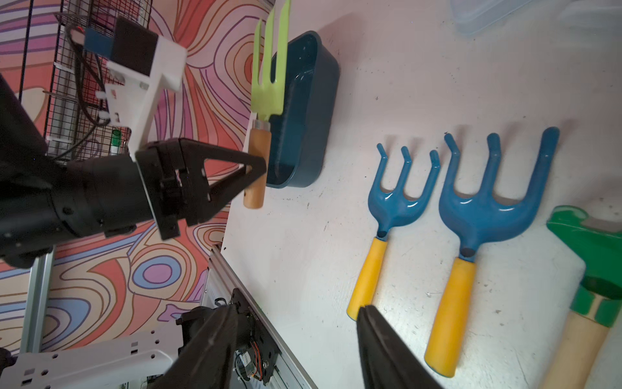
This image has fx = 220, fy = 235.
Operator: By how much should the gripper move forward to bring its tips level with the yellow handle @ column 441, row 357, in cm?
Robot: Approx. 5.7 cm.
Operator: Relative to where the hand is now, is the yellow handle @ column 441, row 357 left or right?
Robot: Should be right.
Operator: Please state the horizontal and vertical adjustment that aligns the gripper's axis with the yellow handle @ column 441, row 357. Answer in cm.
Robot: You'd move 13.1 cm right and 12.9 cm down.
